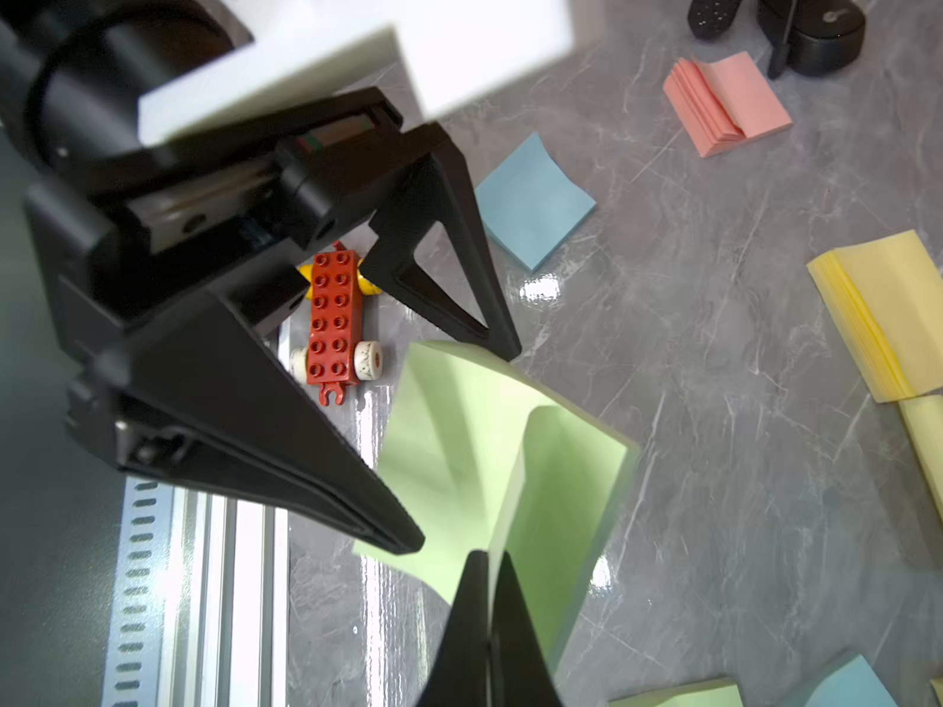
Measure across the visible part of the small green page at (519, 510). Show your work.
True size ≈ 7.4 cm
Edge pixels: (386, 430), (597, 558)
Size in pixels = √((597 − 386)² + (558 − 430)²) = 247 px
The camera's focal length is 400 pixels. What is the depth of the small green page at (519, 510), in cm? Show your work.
Depth = focal length × true size / size in pixels = 400 × 7.4 / 247 = 12.0 cm
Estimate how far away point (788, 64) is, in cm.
34.3
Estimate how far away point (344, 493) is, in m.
0.094
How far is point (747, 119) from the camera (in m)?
0.329
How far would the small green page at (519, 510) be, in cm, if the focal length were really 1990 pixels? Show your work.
Depth = focal length × true size / size in pixels = 1990 × 7.4 / 247 = 59.6 cm
